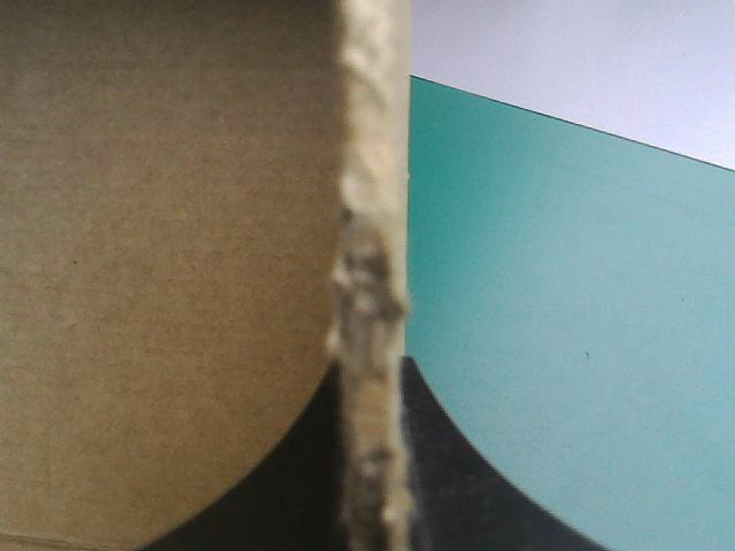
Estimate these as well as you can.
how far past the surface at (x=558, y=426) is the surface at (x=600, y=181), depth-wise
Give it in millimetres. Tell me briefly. Something like 107 millimeters.
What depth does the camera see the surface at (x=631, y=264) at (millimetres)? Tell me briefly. 471 millimeters or so.
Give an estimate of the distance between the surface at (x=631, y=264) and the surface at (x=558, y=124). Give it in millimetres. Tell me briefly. Somewhere around 165 millimeters.
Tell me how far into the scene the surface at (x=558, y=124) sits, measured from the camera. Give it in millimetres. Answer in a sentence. I'd estimate 561 millimeters.
